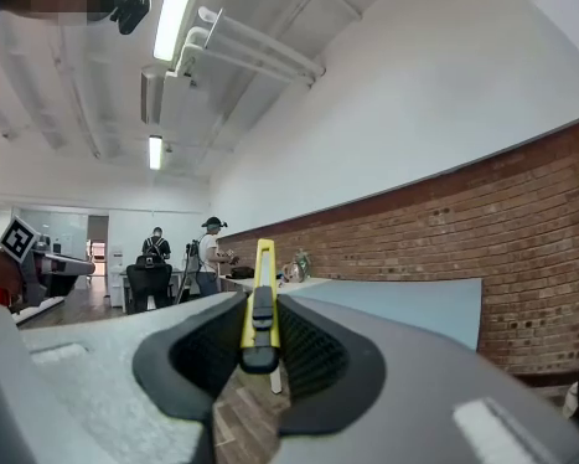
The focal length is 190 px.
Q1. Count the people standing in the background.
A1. Two people

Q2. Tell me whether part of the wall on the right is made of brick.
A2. Yes, the lower part of the wall on the right is brick.

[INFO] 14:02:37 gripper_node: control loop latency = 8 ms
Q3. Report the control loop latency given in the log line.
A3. The control loop latency is 8 ms.

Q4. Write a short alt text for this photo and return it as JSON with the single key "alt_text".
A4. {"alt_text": "Wide-angle view of a gripper holding a yellow and black object in a workshop, with people working in the background"}

Q5. Where along the depth axis is the spot @ (259,294), counting from the camera (cm)?
A5. 11 centimeters

